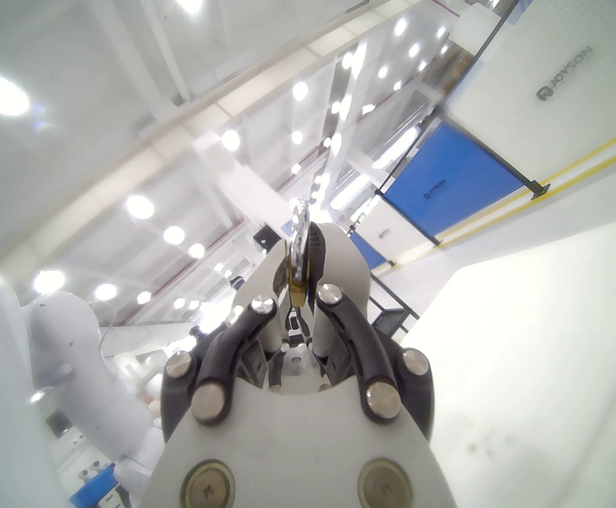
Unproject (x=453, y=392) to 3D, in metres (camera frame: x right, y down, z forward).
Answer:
(0.233, 0.237, 0.353)

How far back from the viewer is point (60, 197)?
2.529 metres

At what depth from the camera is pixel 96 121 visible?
7.612 ft

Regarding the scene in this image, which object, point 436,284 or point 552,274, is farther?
point 436,284

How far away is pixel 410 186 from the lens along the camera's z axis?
9.164 feet

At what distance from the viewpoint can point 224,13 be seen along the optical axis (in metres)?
2.391

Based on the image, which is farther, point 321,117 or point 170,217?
point 321,117

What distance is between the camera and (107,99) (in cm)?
225.0

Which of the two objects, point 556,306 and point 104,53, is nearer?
point 556,306

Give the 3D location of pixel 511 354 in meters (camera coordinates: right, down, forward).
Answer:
(0.299, 0.162, 0.319)

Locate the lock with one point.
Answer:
(298, 291)

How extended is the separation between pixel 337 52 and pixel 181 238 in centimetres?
410.9

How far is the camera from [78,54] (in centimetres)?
181.7

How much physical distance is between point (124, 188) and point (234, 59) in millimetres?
2099

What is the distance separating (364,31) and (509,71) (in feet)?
8.778

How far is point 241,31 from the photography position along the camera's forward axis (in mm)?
2647

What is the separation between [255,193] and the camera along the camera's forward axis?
330.1 centimetres

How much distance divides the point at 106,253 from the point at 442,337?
453.6 cm
